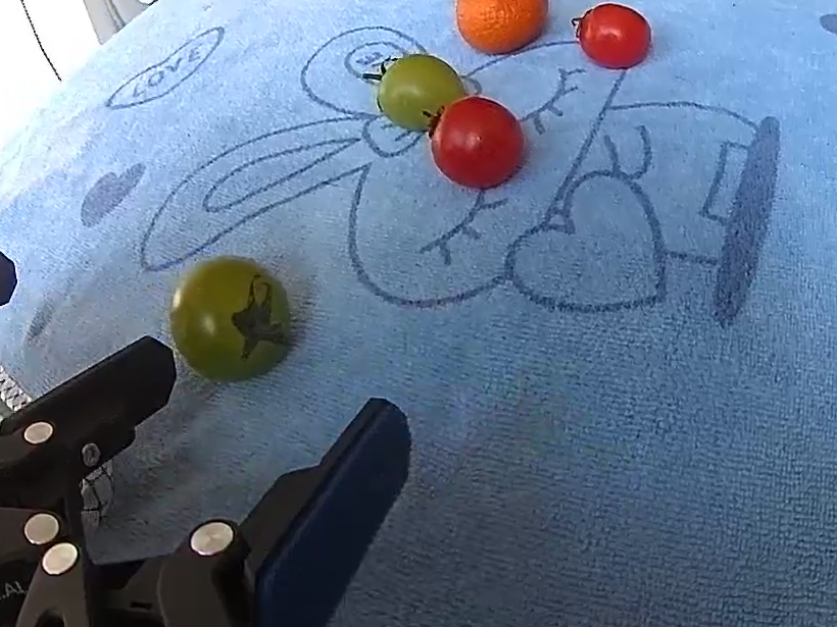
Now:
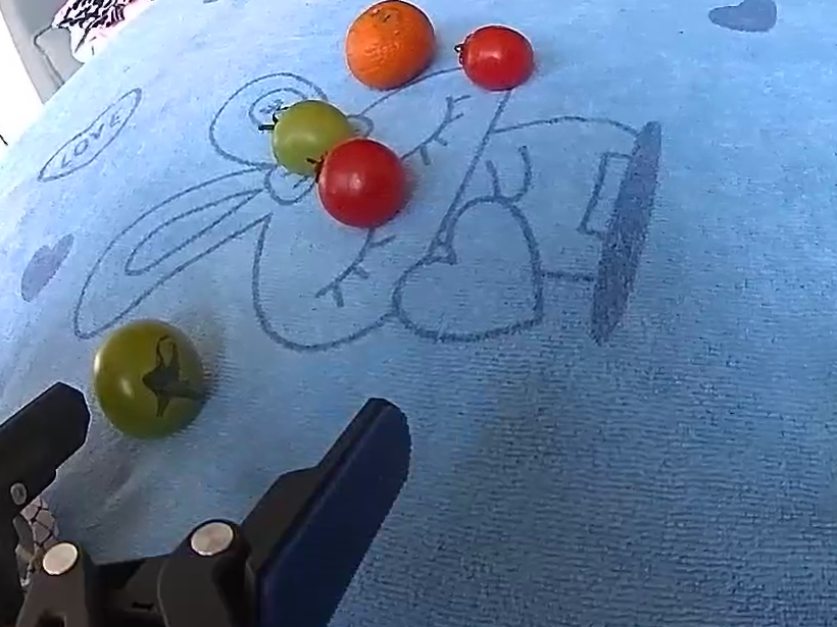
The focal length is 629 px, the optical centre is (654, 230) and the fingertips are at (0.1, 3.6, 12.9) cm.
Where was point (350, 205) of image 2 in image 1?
[465, 163]
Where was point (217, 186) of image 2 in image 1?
[310, 131]
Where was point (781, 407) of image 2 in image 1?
out of view
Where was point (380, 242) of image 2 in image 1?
[491, 204]
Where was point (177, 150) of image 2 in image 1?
[263, 91]
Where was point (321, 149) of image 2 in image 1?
[434, 104]
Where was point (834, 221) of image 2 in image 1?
out of view
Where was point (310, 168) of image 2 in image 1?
[422, 122]
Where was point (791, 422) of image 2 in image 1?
out of view
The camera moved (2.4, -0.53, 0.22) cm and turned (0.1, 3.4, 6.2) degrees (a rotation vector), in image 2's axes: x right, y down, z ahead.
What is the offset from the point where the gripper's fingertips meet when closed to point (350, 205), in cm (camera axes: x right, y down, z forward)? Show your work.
Same point in image 1: (465, 163)
Lens distortion: too large to triangulate
Depth by eye ≈ 17.8 cm
Right of the camera ≈ -9.4 cm
Down from the camera ≈ -0.8 cm
From the fingertips = (right, down, depth) - fingertips = (-9.4, -0.8, 17.8) - (0.1, 3.6, 12.9) = (-9.5, -4.4, 4.9) cm
Would closing now pinch that exact spot? no
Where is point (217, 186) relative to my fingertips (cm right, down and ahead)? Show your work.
Same point in image 1: (310, 131)
Lens distortion: too large to triangulate
Depth by eye ≈ 20.8 cm
Right of the camera ≈ -17.6 cm
Down from the camera ≈ -1.8 cm
From the fingertips = (right, down, depth) - fingertips = (-17.6, -1.8, 20.8) - (0.1, 3.6, 12.9) = (-17.7, -5.4, 7.9) cm
Would closing now pinch that exact spot? no
